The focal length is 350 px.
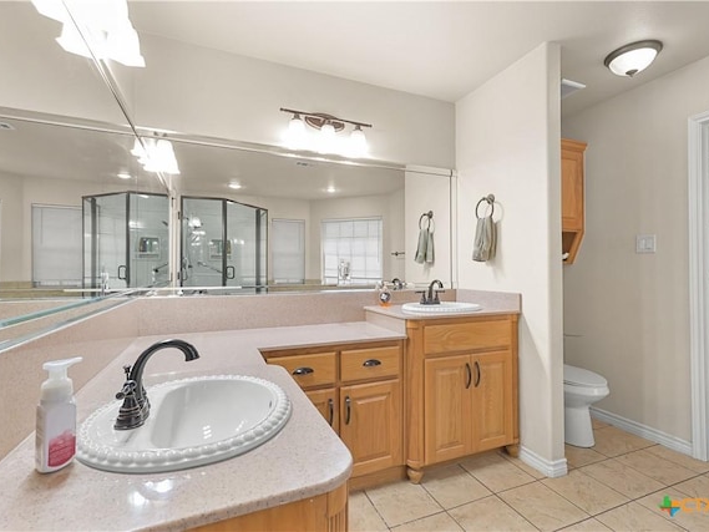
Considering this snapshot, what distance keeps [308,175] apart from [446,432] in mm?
1745

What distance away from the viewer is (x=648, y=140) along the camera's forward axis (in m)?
2.32

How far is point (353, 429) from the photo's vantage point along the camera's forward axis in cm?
177

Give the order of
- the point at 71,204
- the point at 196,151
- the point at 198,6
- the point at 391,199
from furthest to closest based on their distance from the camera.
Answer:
the point at 391,199, the point at 196,151, the point at 198,6, the point at 71,204

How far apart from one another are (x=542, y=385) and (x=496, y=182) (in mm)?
1275

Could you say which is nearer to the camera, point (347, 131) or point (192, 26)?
point (192, 26)

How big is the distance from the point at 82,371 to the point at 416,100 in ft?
8.13

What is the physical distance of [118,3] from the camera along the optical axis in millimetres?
1191

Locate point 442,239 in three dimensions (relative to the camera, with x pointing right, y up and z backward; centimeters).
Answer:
(67, 20, -265)

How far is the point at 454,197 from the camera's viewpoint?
266 centimetres

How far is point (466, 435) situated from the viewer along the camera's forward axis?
1.97 metres

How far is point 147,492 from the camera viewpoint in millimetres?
553

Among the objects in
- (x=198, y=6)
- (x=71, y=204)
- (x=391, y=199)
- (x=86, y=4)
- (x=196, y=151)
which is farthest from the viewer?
(x=391, y=199)

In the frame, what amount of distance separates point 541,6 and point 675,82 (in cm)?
126

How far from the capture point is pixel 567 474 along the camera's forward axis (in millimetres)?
1918

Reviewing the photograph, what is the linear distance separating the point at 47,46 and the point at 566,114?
3292mm

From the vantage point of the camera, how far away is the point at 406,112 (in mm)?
2517

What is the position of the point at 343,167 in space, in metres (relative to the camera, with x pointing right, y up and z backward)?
(-0.07, 0.66, -2.36)

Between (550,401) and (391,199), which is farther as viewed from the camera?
(391,199)

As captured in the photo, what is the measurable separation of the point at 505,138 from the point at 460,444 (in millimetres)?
1862

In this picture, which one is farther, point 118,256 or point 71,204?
point 118,256

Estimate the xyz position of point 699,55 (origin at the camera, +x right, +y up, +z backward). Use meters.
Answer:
(2.05, 1.25, -2.02)

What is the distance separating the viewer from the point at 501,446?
2.10 m
